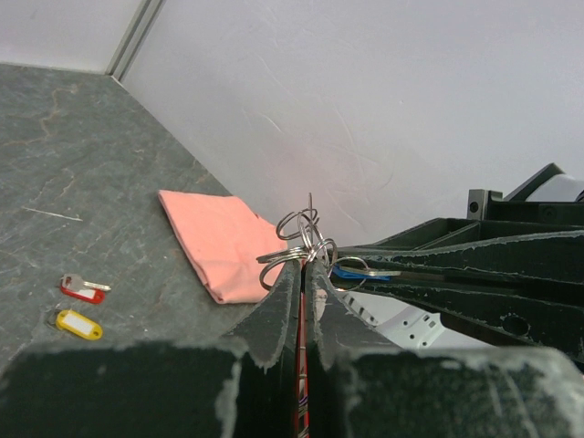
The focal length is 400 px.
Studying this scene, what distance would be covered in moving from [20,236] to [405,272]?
474 mm

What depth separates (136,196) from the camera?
64.8 cm

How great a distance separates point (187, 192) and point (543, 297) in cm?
67.1

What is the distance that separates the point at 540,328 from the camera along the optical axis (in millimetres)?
146

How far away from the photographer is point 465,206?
0.726 metres

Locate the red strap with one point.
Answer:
(300,366)

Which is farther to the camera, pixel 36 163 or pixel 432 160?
pixel 432 160

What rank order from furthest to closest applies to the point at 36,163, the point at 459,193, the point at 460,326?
the point at 459,193, the point at 36,163, the point at 460,326

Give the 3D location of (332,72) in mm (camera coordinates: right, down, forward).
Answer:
(78, -281, 753)

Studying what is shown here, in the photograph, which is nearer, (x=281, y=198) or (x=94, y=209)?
(x=94, y=209)

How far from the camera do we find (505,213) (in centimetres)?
20.2

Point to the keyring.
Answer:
(302, 235)

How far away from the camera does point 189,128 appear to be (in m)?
0.891

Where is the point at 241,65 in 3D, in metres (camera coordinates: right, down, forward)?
(-0.103, -0.316, 0.814)

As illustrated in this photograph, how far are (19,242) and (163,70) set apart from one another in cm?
54.6

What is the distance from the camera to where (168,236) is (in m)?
0.628

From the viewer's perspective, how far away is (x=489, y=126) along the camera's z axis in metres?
0.680

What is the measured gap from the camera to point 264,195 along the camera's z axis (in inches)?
34.16

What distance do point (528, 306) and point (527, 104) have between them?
63.3 centimetres
